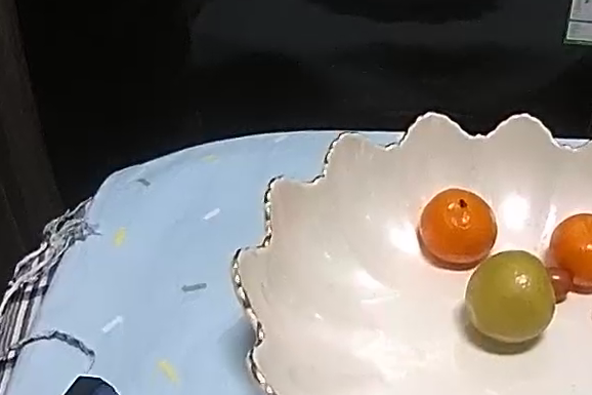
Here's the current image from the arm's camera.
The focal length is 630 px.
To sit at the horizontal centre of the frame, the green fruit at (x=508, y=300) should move left.
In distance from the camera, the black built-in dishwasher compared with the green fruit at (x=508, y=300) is farther.
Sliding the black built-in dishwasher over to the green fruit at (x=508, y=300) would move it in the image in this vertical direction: down.
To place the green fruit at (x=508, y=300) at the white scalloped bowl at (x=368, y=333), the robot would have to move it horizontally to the left in the image.
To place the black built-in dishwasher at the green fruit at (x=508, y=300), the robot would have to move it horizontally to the right in the image.
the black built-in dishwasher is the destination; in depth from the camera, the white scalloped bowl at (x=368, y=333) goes farther
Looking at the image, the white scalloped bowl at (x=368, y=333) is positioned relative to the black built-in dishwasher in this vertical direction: down.
